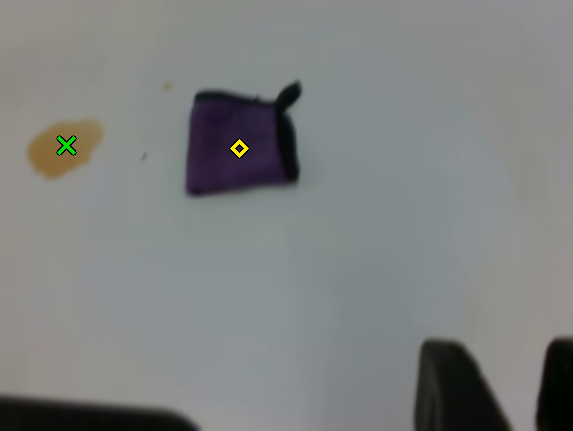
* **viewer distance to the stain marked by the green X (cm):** 60.1
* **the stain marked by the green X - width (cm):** 7.7
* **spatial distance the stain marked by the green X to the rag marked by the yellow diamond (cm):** 17.5
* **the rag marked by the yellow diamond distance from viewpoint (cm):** 57.3
